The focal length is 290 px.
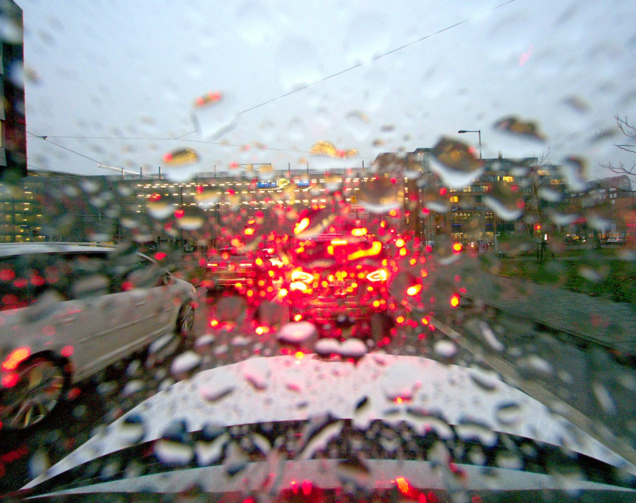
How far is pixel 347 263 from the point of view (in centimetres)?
481

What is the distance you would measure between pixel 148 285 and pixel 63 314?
139 centimetres

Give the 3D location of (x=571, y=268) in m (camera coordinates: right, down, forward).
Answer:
(11.42, 0.72, 12.33)

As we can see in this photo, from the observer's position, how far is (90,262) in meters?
3.49

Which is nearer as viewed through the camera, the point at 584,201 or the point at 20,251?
the point at 20,251

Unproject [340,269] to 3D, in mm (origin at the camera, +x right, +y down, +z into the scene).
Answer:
(395, 287, 4814)

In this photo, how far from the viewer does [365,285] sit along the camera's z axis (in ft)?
15.7

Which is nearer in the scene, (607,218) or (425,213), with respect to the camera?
(607,218)

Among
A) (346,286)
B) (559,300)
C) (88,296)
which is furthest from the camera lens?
(559,300)

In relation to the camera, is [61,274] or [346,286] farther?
[346,286]

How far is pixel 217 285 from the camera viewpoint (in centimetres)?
1016

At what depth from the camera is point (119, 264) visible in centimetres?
364

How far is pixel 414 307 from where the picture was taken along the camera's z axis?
7.04 m

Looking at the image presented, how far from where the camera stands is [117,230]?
4029 centimetres

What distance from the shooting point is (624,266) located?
37.8 ft

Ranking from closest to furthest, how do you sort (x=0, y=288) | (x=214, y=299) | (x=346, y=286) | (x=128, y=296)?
(x=0, y=288) < (x=128, y=296) < (x=346, y=286) < (x=214, y=299)

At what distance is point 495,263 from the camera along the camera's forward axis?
1590 centimetres

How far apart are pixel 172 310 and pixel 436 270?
491 inches

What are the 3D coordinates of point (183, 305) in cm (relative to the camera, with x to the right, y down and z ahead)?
(-234, 92, 515)

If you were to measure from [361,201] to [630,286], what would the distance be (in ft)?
68.4

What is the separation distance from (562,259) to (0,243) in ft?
72.0

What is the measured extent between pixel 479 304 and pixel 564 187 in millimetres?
10510

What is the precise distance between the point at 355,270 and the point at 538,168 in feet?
47.9
